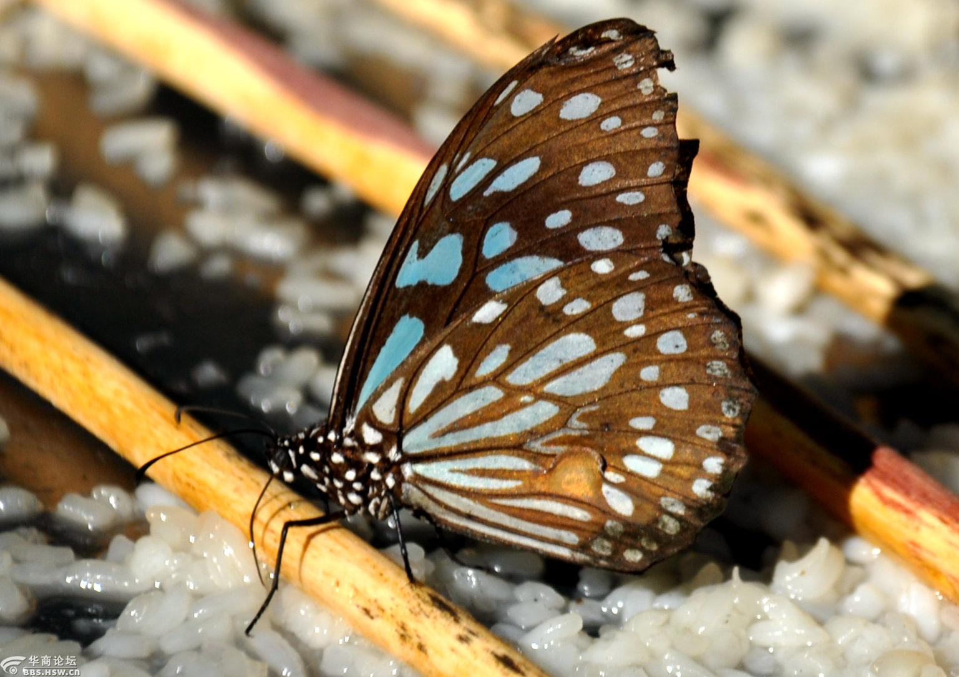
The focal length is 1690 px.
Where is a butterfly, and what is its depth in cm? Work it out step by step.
Pixel: (542, 326)
Edges: (499, 542), (619, 19)
Apparent size = sqrt((619 - 499)^2 + (542 - 19)^2) = 537 px
Physical size ≈ 5.0 cm
Distance = focal length * physical size / apparent size = 1690 * 5.0 / 537 = 15.7 cm
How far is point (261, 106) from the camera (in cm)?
22.0
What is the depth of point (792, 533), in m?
0.18
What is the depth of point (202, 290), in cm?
20.7
